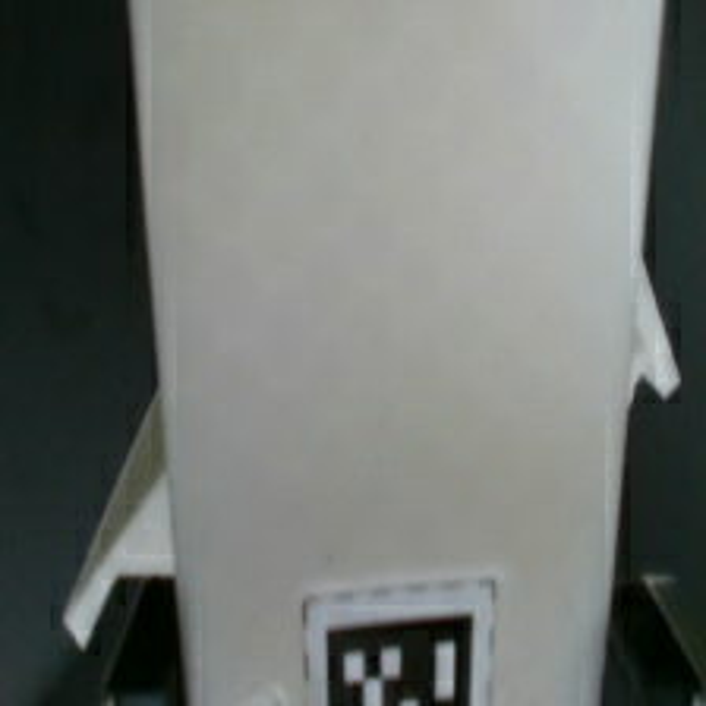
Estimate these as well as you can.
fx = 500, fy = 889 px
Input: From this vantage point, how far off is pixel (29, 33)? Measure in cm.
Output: Measured from the camera, pixel (29, 33) is 20.3 cm away.
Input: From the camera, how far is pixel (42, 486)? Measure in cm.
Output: The distance between the lens and pixel (42, 486) is 23.7 cm.
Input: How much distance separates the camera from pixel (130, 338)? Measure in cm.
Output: Pixel (130, 338) lies at roughly 22.6 cm from the camera.
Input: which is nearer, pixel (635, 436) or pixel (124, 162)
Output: In this photo, of pixel (635, 436) and pixel (124, 162), the one closer to the camera is pixel (124, 162).
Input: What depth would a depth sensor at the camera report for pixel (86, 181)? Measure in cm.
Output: Along the camera's viewing axis, pixel (86, 181) is 21.4 cm out.
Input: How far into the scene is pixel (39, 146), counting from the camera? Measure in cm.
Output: Pixel (39, 146) is at a depth of 21.1 cm.
